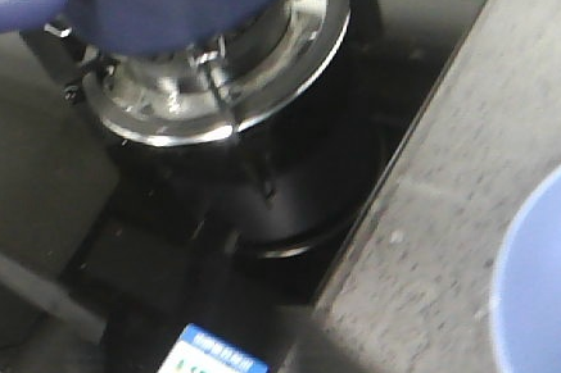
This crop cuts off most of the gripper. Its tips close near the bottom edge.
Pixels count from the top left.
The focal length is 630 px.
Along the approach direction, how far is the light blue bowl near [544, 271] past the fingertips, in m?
About 0.089 m

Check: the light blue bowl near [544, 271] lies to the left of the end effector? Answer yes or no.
No

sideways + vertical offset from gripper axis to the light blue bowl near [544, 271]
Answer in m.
Right: 0.120 m, then down: 0.030 m

